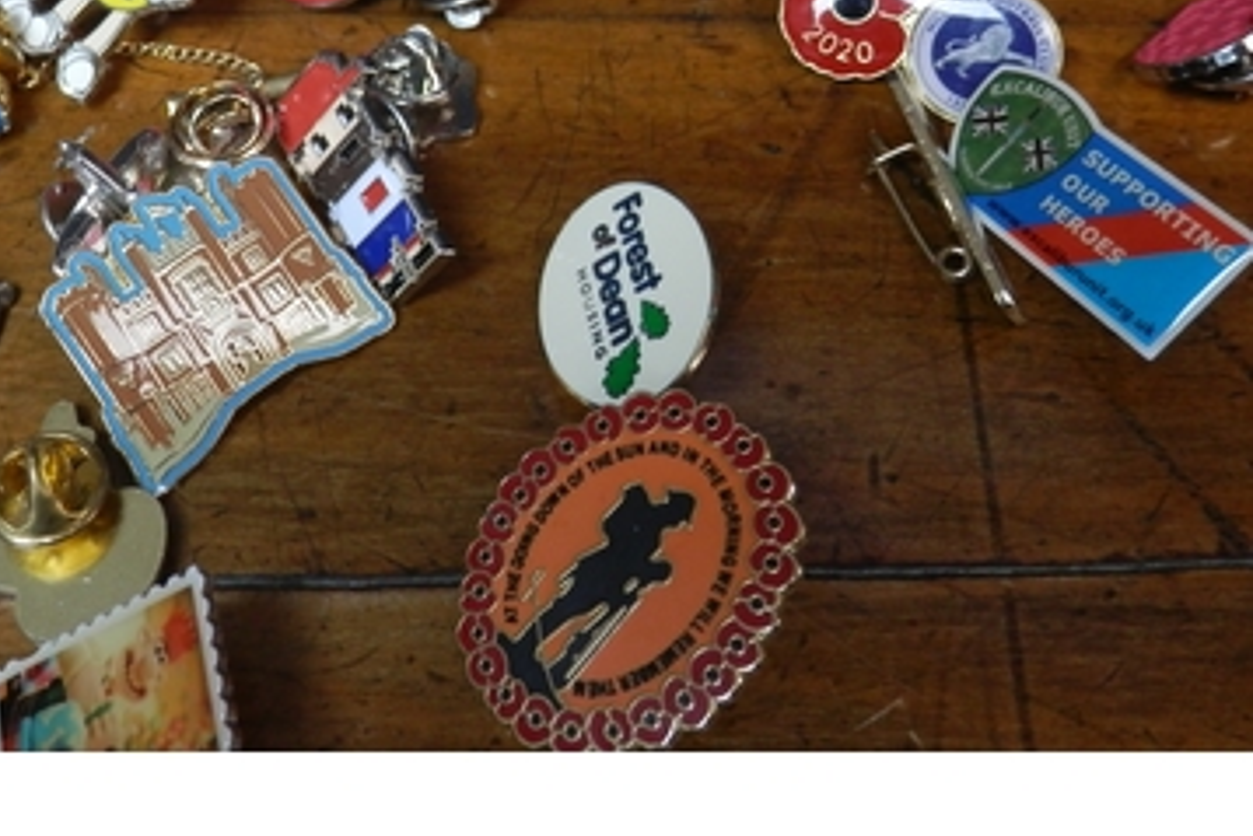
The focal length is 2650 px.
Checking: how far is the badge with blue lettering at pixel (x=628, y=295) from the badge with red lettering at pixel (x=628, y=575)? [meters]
approximately 0.028 m
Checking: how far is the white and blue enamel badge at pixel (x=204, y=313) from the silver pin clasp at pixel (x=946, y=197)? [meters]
approximately 0.075 m
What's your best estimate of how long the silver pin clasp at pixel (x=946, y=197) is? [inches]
approximately 1.1 in
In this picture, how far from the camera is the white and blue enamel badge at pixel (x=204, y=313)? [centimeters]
approximately 26.8 cm
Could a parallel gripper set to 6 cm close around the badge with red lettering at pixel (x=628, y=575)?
yep
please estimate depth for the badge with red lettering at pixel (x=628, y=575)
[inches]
approximately 9.7 in
